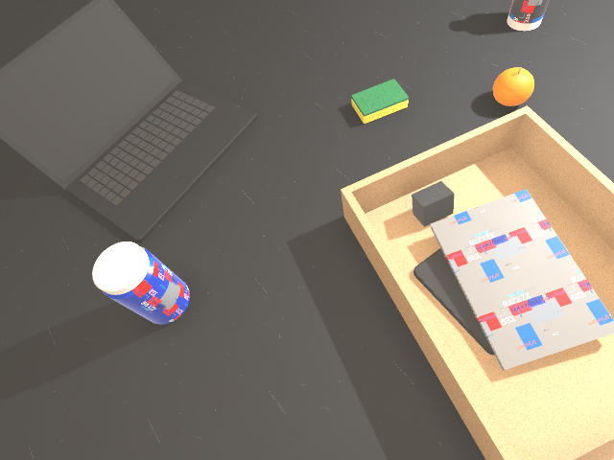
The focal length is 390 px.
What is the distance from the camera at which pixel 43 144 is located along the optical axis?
0.687 meters

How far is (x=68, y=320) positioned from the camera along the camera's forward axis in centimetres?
59.2

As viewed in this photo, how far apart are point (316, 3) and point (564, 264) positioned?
2.510 ft

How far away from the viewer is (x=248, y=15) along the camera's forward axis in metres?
0.918

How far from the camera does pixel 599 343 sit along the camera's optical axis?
1.519ft

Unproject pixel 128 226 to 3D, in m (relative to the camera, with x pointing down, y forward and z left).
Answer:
(-0.006, 0.648, 0.298)

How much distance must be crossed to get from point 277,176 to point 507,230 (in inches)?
14.26

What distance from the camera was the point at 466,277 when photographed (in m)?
0.501

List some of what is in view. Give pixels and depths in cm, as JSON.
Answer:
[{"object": "block", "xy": [433, 203], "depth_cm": 53.8}, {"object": "sponge", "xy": [379, 101], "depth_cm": 68.4}, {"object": "laptop", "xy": [113, 119], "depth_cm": 74.8}, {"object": "jar", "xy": [140, 283], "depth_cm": 46.7}]

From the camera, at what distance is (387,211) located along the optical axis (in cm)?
59.6

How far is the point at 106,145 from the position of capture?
2.447ft

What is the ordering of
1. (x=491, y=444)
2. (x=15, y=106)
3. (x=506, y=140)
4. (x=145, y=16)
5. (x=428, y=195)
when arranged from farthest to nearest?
(x=145, y=16) > (x=15, y=106) > (x=506, y=140) > (x=428, y=195) > (x=491, y=444)

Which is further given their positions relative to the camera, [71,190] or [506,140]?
[71,190]

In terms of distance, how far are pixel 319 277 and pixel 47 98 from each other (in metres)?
0.574

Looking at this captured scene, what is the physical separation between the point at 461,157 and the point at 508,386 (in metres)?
0.319

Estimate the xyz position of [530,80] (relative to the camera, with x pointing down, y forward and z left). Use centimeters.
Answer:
(-23.9, 61.9, -35.5)

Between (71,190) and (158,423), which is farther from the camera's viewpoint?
(71,190)

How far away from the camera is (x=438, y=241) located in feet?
1.753
